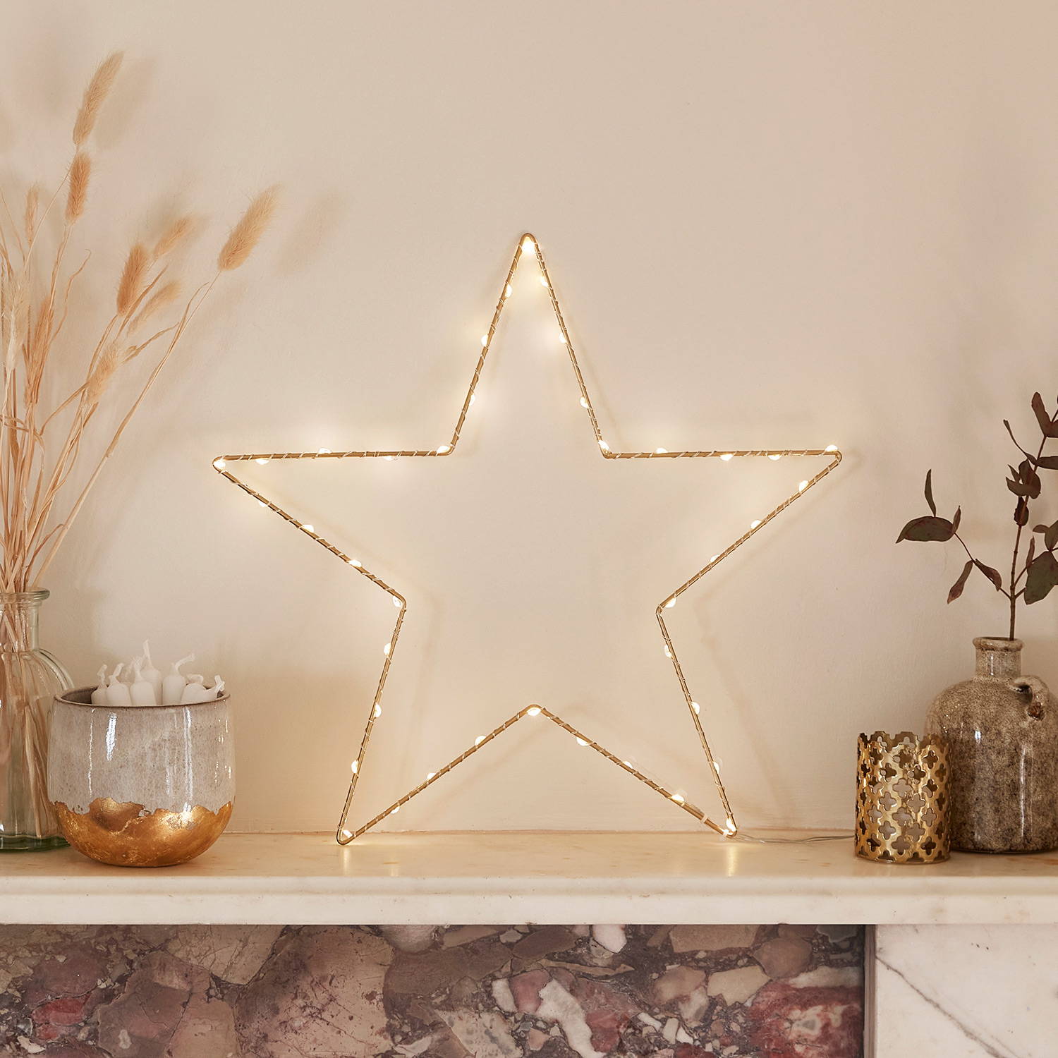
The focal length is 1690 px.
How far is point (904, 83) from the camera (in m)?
1.104
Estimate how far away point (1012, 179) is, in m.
1.106
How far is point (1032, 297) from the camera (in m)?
1.108
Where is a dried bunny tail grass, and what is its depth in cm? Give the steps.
Location: (95, 96)
Endpoints: (74, 145), (116, 52)
Span in the image = sqrt((116 - 74)^2 + (145 - 52)^2) = 102 px
True span: about 6.4 cm
Depth = focal length * true span / span in the image = 1690 * 6.4 / 102 = 106.0 cm
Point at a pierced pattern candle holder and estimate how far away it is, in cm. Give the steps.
Location: (901, 799)
Endpoints: (899, 732), (905, 862)
Span in the image = sqrt((905 - 899)^2 + (862 - 732)^2) = 130 px
True span: about 7.9 cm
Depth = focal length * true span / span in the image = 1690 * 7.9 / 130 = 102.7 cm
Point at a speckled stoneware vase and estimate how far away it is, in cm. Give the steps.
Location: (141, 778)
Endpoints: (48, 763), (234, 793)
Span in the image = sqrt((234 - 48)^2 + (793 - 763)^2) = 188 px
True span: about 11.1 cm
Depth = focal length * true span / span in the image = 1690 * 11.1 / 188 = 99.8 cm
